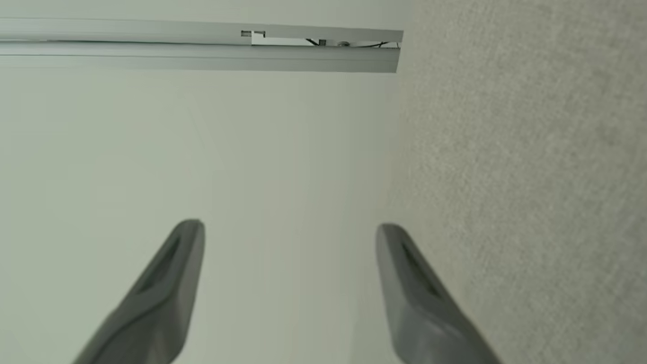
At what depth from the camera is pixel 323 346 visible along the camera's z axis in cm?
99.8

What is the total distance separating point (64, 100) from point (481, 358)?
0.724 metres

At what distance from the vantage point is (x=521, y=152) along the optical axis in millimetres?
186

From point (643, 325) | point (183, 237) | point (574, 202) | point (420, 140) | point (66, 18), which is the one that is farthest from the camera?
point (66, 18)

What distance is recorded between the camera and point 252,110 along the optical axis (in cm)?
69.4

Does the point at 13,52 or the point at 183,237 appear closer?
the point at 183,237

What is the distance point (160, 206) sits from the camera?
0.759 m

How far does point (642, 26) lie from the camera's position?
0.434 feet

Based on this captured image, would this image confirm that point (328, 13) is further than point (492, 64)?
Yes

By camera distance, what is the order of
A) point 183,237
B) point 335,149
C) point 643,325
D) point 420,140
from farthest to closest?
point 335,149
point 420,140
point 643,325
point 183,237

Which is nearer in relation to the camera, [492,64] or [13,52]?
[492,64]

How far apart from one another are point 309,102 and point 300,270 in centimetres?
35.2

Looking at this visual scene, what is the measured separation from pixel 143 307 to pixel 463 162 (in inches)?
7.65

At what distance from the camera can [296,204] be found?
794 mm

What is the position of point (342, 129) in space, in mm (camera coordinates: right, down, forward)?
(30, -86, 729)

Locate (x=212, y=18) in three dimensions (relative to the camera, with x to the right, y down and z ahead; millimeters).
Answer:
(-156, -229, 620)

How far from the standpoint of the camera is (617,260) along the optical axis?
0.454 feet

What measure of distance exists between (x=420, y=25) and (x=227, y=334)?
0.823 meters

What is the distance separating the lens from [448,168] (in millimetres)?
251

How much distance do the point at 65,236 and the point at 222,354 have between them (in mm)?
439

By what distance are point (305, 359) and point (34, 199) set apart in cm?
66.8

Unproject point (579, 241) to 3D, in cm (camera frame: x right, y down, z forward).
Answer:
(8.7, 2.0, 15.4)

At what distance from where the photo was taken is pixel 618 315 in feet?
0.451
